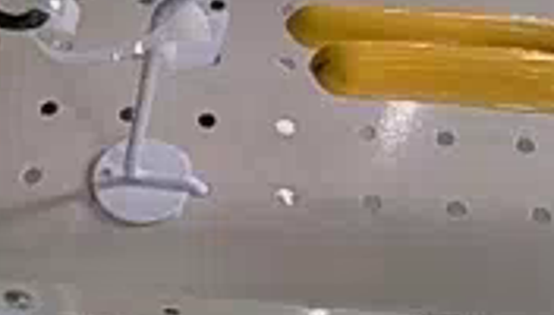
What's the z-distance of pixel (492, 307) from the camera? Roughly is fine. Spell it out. Twenty-two centimetres.
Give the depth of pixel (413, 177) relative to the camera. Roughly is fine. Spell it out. Twenty-five centimetres.
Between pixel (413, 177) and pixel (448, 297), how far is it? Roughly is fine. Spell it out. Four centimetres.
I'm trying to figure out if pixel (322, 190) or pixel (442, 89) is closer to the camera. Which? Pixel (442, 89).
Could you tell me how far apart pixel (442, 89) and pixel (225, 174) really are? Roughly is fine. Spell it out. Eleven centimetres.
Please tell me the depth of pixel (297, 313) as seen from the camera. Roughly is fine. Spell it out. Twenty-two centimetres.
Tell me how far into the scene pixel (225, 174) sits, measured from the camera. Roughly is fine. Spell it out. Twenty-four centimetres.
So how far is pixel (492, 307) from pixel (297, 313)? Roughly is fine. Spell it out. Six centimetres.
